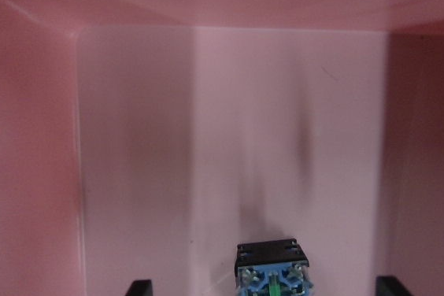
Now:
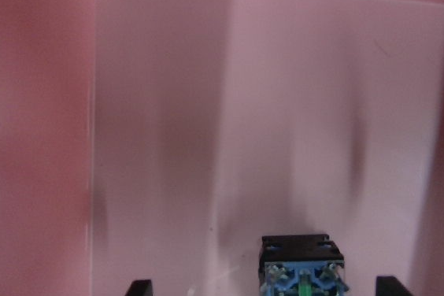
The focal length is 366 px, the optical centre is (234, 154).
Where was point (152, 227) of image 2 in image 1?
[138, 244]
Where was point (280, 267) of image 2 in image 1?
[252, 270]
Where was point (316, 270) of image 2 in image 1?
[283, 271]
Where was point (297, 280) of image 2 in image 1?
[268, 281]
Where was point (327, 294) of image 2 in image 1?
[294, 292]
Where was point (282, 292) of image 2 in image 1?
[255, 293]
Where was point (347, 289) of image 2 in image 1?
[311, 286]
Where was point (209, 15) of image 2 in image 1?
[176, 54]
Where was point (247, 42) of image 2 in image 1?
[211, 75]
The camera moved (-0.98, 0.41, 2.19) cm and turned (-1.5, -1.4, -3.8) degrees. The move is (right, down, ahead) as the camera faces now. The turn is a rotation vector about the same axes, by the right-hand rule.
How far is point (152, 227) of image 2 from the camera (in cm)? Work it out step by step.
In image 1: (138, 244)
Lens distortion: small
With the camera's turn undone = (138, 244) rotated by (1.5, 1.4, 3.8) degrees = (143, 227)
Shift in x = 143 - 152 = -9 px, too small to triangulate
Depth ≈ 17.4 cm
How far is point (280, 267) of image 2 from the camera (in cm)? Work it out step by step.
In image 1: (252, 270)
Lens distortion: small
With the camera's turn undone = (252, 270) rotated by (1.5, 1.4, 3.8) degrees = (253, 261)
Shift in x = 253 - 280 = -27 px
Pixels from centre = 253 - 234 = 19 px
Depth = (focal length * move right - pixels from centre * move ahead) / shift = (366 * (-0.98) - 19 * 2.19) / (-27) = (-358.68 - 41.61) / (-27) = -400.29 / (-27) = 14.8 cm
